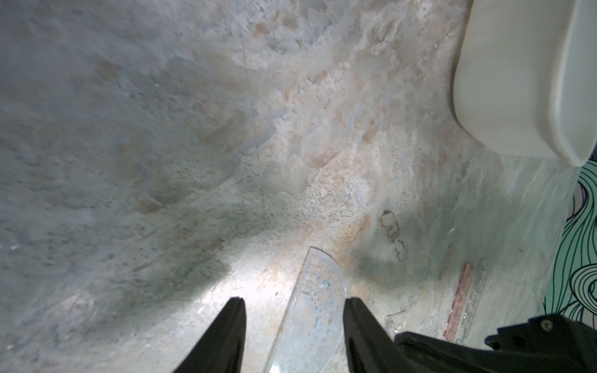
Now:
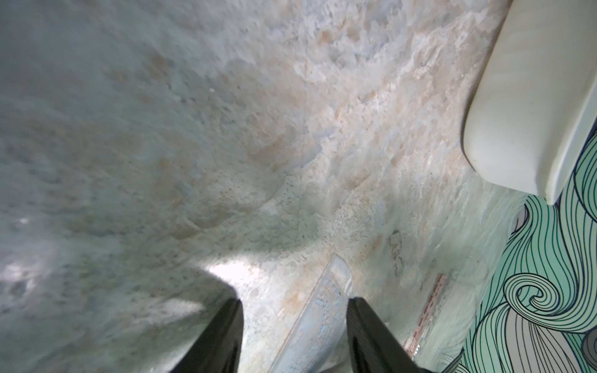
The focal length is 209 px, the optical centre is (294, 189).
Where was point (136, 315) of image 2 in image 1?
[113, 281]
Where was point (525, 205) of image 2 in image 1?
[580, 183]
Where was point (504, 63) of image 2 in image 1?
[481, 24]
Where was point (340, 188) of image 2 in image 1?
[306, 167]
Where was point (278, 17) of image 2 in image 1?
[209, 19]
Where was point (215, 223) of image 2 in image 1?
[175, 199]
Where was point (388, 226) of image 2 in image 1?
[375, 206]
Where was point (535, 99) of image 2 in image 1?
[515, 51]
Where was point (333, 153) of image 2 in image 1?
[290, 132]
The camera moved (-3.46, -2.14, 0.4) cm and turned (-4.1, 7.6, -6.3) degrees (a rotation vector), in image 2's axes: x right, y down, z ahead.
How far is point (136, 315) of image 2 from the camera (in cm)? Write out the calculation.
In image 1: (113, 281)
Lens distortion: small, but non-square pixels can throw off triangulation
Depth ≈ 7.5 cm
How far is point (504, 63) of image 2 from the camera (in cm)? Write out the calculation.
In image 1: (481, 24)
Lens distortion: small, but non-square pixels can throw off triangulation
Depth ≈ 17.2 cm
